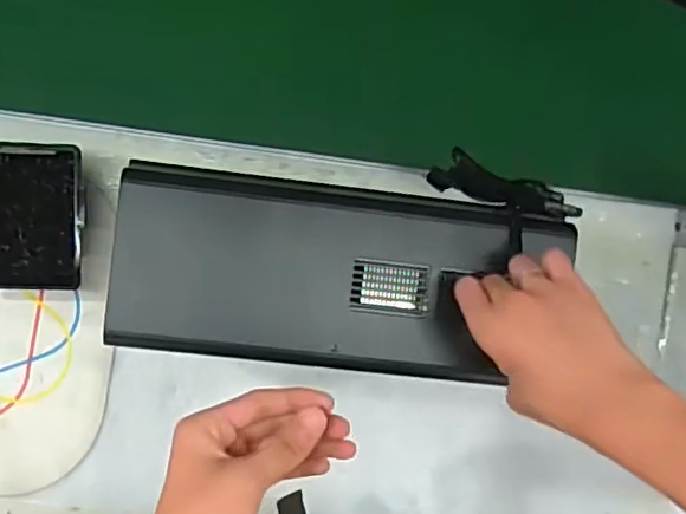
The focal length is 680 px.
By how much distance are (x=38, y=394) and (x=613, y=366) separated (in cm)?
52.9

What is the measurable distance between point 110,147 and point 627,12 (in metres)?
0.57

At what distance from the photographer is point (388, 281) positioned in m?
0.54

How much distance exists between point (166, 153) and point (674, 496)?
523 mm

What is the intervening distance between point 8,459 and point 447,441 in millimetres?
444

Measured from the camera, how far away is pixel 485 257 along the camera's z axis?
53.3cm

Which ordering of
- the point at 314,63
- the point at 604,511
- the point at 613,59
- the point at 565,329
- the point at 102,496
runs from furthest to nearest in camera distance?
the point at 314,63
the point at 613,59
the point at 604,511
the point at 102,496
the point at 565,329

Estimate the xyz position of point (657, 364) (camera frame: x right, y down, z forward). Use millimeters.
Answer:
(340, 119, 777)

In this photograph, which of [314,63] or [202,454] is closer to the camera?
[202,454]

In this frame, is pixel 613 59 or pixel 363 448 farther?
pixel 613 59

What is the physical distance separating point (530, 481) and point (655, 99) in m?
0.45

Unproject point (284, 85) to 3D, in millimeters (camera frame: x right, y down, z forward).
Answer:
(-111, -315, 1261)

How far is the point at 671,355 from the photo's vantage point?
772 millimetres

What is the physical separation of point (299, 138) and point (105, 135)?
643 millimetres

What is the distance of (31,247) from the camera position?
629 millimetres

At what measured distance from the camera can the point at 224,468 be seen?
14.61 inches

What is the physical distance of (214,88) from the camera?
129.2cm

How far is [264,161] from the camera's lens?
2.254 ft

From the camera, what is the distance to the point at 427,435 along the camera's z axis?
0.70 metres

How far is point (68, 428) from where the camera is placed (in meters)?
0.66

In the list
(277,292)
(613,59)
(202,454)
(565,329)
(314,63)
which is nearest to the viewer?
(202,454)

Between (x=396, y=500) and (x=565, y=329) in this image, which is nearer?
(x=565, y=329)

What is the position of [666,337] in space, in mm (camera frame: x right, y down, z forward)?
(347, 88, 772)
